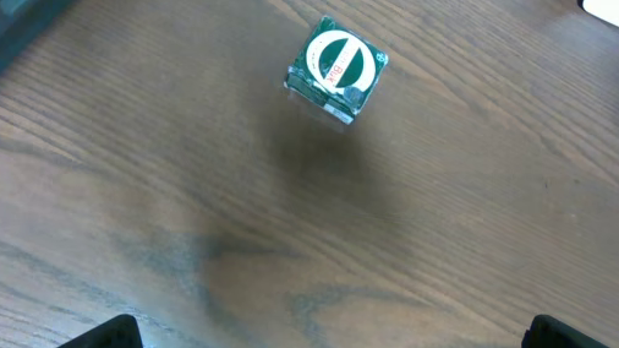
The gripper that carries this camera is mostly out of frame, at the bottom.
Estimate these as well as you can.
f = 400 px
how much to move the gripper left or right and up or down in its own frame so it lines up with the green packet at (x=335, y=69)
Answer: right 0.5cm and up 2.8cm
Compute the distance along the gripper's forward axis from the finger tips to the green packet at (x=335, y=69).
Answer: 24.7cm
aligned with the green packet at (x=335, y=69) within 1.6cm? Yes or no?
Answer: no
